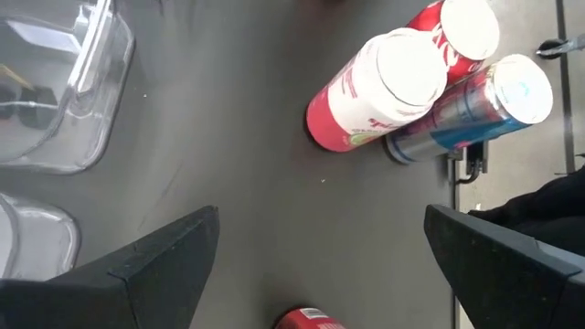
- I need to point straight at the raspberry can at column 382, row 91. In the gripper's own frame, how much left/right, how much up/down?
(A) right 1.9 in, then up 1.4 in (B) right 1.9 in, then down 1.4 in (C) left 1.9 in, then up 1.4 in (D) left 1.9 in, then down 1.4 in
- (A) right 1.9 in, then up 1.4 in
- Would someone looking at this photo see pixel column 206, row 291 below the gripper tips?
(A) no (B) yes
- (B) yes
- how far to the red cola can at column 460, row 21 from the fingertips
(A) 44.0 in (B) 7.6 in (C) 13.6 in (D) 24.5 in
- (B) 7.6 in
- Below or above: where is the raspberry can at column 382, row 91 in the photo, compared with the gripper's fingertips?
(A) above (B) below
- (A) above
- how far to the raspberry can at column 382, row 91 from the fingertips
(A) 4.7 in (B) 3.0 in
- (A) 4.7 in
